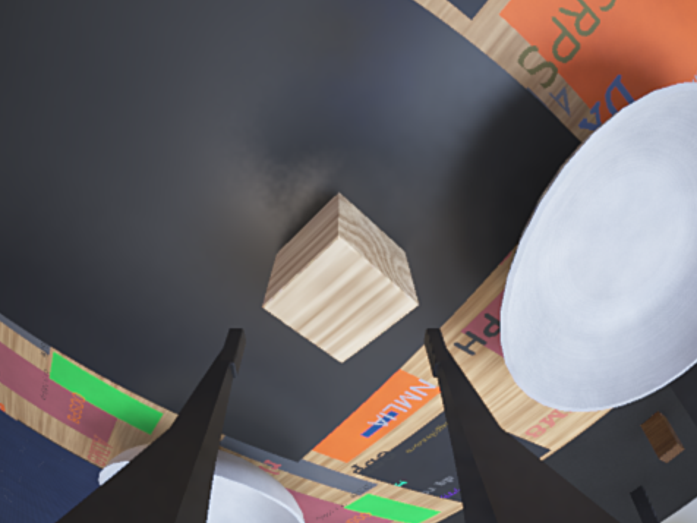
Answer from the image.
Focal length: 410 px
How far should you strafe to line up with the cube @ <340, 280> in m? 0.002 m to the right
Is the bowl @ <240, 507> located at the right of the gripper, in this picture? nope
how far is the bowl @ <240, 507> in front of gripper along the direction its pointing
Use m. 0.061 m
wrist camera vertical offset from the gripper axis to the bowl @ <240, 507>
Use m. 0.264 m down
